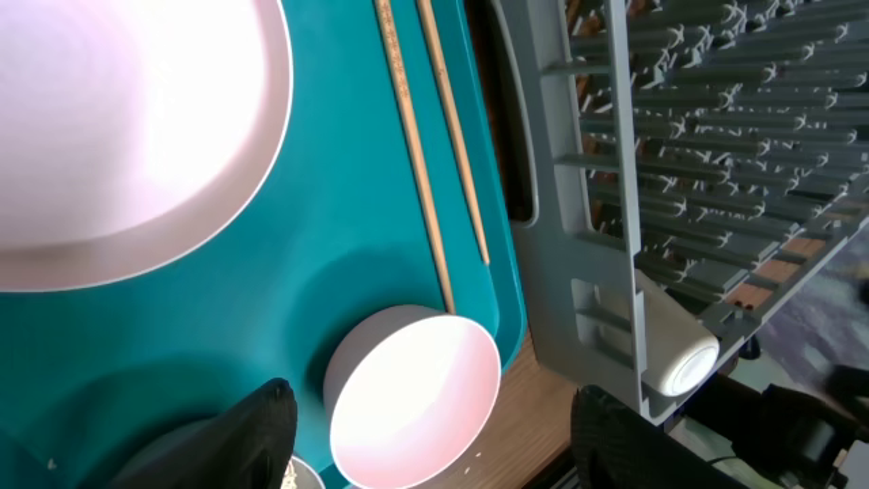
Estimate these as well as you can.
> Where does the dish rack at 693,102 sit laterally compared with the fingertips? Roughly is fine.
Estimate: 17 cm right.
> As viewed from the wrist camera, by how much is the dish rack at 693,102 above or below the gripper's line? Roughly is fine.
Go 3 cm up.
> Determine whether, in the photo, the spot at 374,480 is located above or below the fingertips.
The spot at 374,480 appears below the fingertips in the photo.
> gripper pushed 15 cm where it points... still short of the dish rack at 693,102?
yes
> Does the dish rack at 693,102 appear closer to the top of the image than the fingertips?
Yes.
